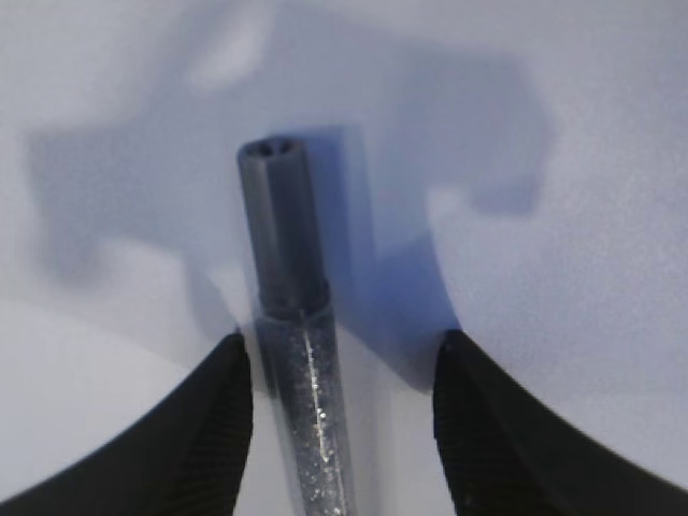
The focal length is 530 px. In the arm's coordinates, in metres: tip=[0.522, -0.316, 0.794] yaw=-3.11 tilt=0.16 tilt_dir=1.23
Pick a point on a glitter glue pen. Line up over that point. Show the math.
Glitter glue pen: at (296, 367)
Going straight down, the gripper lands at: (341, 347)
Offset right in the image ≈ -0.009 m
Offset up in the image ≈ 0.006 m, after correcting for the viewing angle (in raw pixels, the point is below the landing spot)
Image right, in the arm's axes = (cos(yaw), sin(yaw)) = (cos(-3.11), sin(-3.11)) = (-1.000, -0.032)
Image up, in the arm's axes = (-sin(yaw), cos(yaw)) = (0.032, -1.000)
Move = offset right * image right + offset up * image up = -0.009 * (-1.000, -0.032) + 0.006 * (0.032, -1.000) = (0.009, -0.006) m
Target = tip + move = (0.522, -0.316) + (0.009, -0.006) = (0.531, -0.322) m
Distance to move = sqrt(0.009^2 + (-0.006)^2) = 0.011 m
Lined up already (within 0.02 m)? 0.011 < 0.02, so yes
